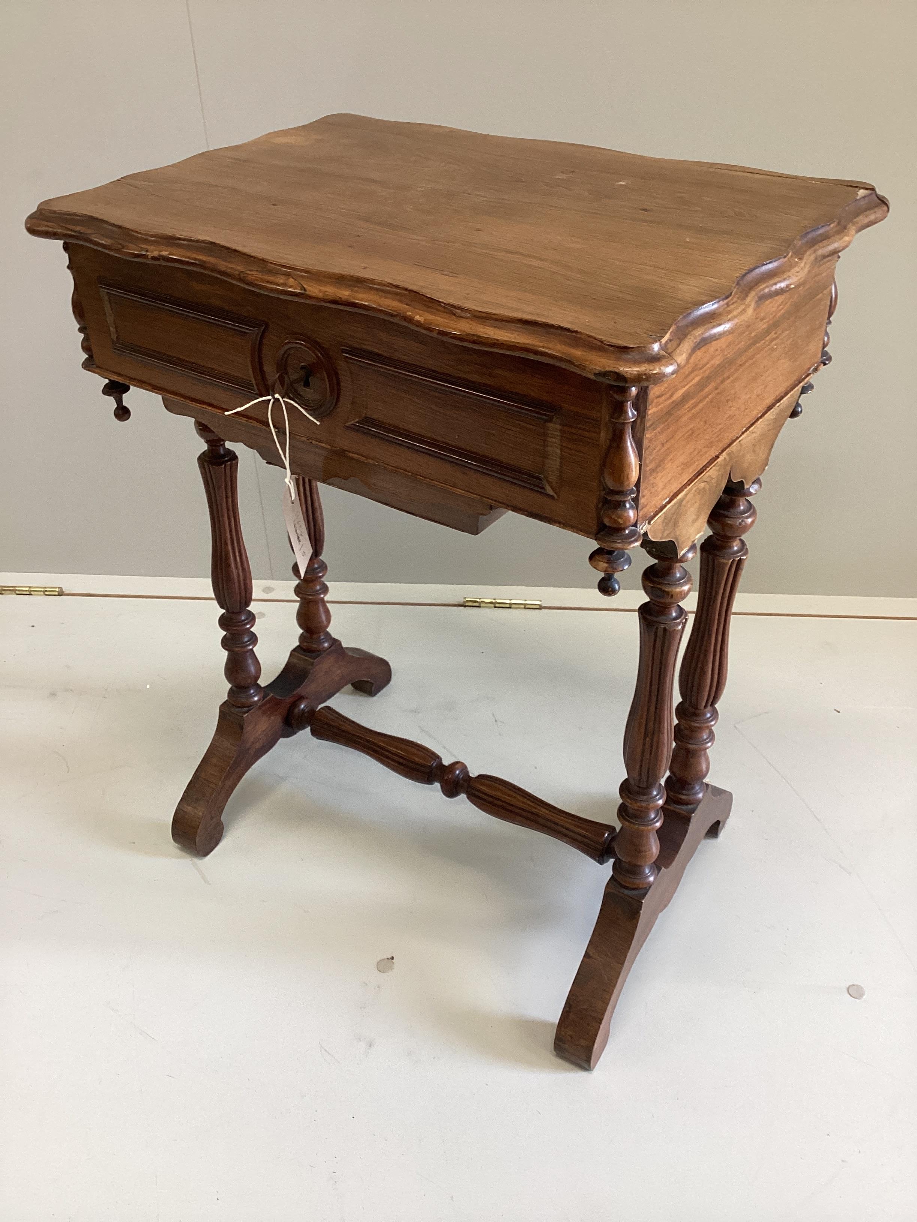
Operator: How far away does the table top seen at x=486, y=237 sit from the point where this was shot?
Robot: The table top seen at x=486, y=237 sits about 132 centimetres away.
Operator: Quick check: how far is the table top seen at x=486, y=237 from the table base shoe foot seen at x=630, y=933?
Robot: 62 centimetres or so.
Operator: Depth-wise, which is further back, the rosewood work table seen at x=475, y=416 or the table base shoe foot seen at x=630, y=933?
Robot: The table base shoe foot.
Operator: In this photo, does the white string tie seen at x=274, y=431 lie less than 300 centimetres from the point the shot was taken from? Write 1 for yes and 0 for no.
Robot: 1
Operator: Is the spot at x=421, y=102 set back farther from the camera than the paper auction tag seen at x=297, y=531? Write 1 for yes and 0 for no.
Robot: 1
